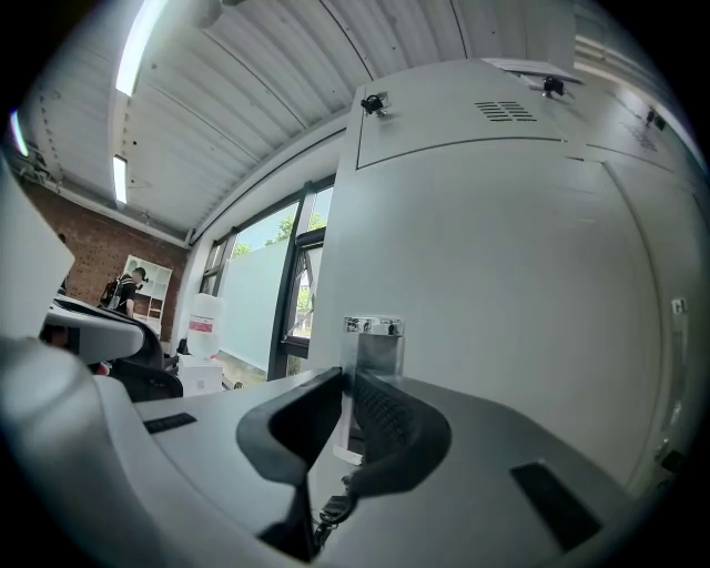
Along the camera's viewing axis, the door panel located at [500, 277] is 93 millimeters out.
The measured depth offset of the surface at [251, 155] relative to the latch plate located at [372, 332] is 1284 millimeters.
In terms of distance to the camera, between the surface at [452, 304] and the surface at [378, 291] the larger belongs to the surface at [378, 291].
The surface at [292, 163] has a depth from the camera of 1289 millimeters.
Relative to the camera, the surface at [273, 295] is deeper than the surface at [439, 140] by 1297 millimeters.
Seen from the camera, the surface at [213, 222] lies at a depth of 2228 millimeters.
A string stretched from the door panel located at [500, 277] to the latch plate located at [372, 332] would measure 99 millimeters.
